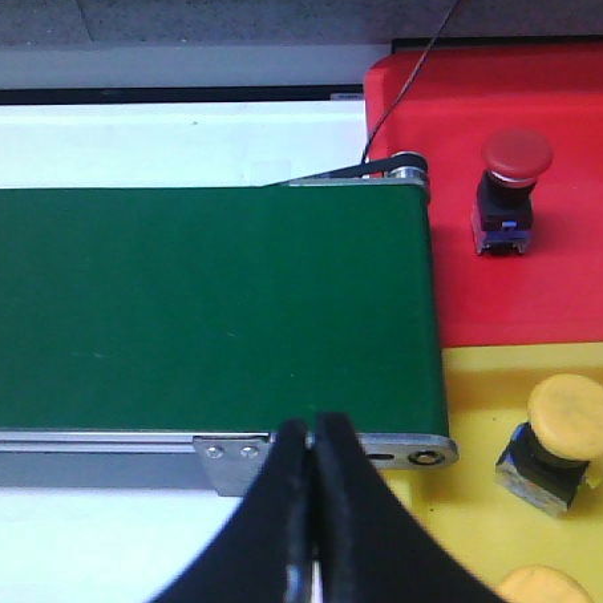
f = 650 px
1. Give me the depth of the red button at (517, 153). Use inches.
About 14.1 in
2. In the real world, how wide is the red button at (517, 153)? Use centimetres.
About 3.6 cm
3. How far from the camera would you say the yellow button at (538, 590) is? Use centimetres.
About 23.2 cm
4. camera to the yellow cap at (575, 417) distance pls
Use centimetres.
About 26.6 cm
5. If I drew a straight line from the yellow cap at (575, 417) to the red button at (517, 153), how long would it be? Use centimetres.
About 15.6 cm
